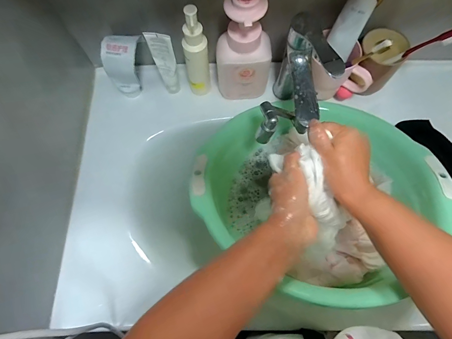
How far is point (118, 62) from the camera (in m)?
0.50
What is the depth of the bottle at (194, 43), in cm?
48.4
